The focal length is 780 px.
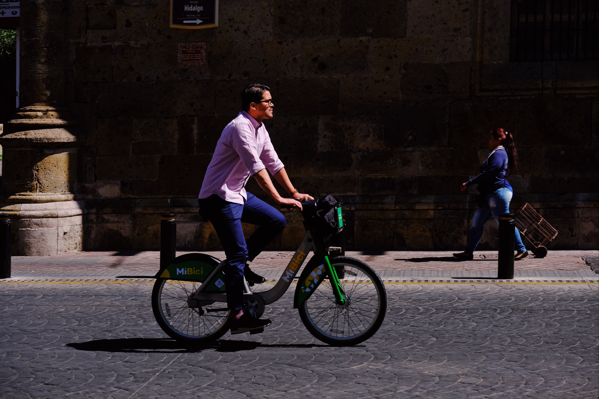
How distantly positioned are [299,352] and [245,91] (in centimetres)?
184

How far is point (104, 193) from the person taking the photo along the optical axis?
11.8 m

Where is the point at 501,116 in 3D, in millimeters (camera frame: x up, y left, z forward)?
(1213, -2945, 11344)

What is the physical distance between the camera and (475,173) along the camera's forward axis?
11.4 metres

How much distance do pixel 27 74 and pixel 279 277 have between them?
17.6ft

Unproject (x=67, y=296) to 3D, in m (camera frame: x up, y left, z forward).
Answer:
(-0.93, 2.22, 7.45)

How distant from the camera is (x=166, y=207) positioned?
11602mm

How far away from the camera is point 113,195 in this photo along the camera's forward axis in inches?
464

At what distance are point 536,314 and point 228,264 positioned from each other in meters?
2.76

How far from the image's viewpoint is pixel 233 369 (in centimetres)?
475

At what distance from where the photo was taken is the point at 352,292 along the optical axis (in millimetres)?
5387

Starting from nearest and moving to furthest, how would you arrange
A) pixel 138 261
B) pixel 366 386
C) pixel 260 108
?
pixel 366 386 < pixel 260 108 < pixel 138 261

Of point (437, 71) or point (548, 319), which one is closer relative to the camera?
point (548, 319)

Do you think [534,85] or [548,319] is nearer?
[548,319]

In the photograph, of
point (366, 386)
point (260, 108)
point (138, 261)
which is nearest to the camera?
point (366, 386)

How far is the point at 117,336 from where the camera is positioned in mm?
5699

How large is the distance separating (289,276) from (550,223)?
22.4 feet

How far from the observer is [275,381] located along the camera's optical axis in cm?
449

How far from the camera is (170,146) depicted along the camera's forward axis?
11695 millimetres

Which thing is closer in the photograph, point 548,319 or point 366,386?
point 366,386

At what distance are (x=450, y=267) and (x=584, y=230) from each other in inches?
112

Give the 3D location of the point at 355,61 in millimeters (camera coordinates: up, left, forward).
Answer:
(2024, -825, 11414)

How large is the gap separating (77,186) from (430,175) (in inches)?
208
